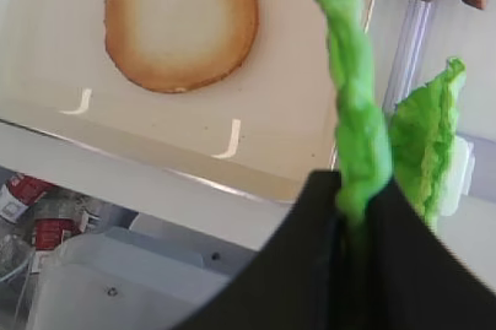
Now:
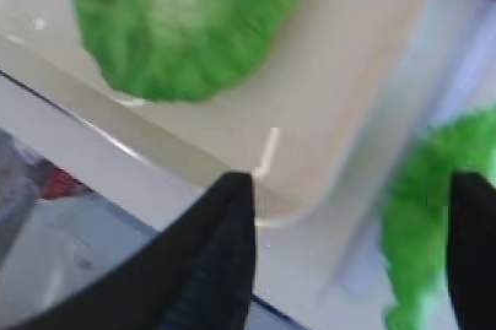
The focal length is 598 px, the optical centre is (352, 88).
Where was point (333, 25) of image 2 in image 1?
[300, 39]
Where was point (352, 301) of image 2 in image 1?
hidden
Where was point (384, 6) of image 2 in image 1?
hidden
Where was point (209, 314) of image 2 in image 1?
on the gripper
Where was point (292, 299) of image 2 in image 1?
hidden
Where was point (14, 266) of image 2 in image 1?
[39, 309]
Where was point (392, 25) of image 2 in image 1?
hidden
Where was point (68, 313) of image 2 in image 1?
on the gripper
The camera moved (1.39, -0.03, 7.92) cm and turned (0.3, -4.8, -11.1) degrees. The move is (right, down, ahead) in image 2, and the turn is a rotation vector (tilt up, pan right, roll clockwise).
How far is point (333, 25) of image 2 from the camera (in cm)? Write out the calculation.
In image 1: (300, 39)
Lens distortion: small
Corrected for the turn = (300, 39) rotated by (-0.3, 4.8, 11.1) degrees = (360, 38)
Parallax in x = 360 - 333 = 27 px
Pixels from centre = 360 - 352 = 8 px
Depth = (focal length * move right - pixels from centre * move ahead) / parallax = (598 * 1.39 - 8 * 7.92) / 27 = (831.22 - 63.36) / 27 = 767.86 / 27 = 28.4 cm
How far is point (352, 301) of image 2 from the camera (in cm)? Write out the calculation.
In image 1: hidden, so can't triangulate
Depth by eye ≈ 27.2 cm
